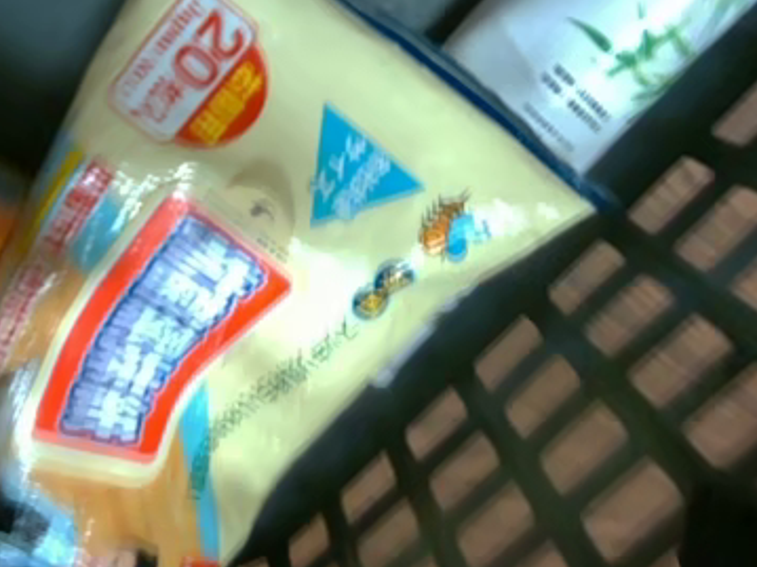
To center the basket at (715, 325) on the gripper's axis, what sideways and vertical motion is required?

11.0 centimetres right, then 2.4 centimetres down

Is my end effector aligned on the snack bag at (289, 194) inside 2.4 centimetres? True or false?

True

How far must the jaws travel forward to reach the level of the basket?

8.8 centimetres

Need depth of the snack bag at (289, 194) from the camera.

18.2 centimetres

